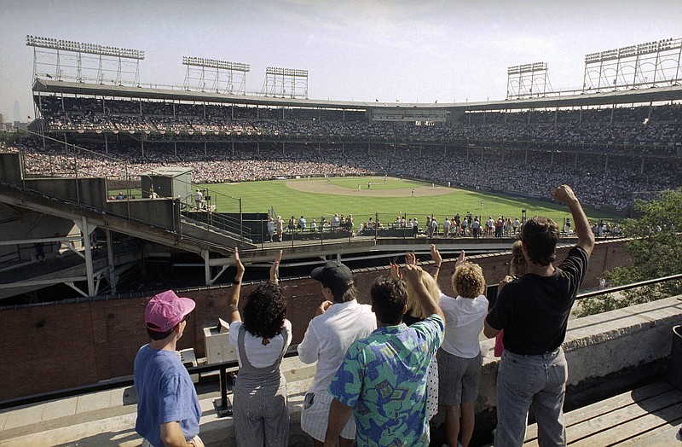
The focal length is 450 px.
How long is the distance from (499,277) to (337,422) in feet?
67.3

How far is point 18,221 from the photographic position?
1603 cm

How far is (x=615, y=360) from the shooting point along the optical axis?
514 cm

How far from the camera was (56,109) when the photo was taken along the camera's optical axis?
55.7 metres

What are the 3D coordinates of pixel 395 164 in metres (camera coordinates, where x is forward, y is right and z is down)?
(70.12, 8.66, -9.33)

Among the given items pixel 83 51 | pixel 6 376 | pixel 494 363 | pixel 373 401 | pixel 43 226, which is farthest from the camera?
pixel 83 51

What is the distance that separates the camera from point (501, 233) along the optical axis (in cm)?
2503

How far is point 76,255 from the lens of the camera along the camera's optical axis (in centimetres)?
1772

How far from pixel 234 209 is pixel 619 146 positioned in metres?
45.4

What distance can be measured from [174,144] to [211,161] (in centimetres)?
644

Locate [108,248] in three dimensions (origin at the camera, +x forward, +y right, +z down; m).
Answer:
(16.86, -8.79, 0.95)

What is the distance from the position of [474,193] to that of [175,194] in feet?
123

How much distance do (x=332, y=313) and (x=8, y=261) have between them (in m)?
17.8

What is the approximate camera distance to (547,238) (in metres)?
3.29

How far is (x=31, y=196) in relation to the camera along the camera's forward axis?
1451 cm

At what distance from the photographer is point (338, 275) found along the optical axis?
357cm

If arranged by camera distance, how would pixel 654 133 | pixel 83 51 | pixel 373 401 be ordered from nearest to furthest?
pixel 373 401 → pixel 654 133 → pixel 83 51

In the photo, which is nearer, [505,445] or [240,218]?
[505,445]

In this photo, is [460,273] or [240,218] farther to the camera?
[240,218]

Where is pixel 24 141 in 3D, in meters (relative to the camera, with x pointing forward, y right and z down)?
(16.25, -11.56, -3.00)

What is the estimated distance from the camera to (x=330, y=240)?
20.4 m

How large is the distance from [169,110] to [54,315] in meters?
55.5

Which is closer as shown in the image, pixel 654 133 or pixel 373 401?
pixel 373 401
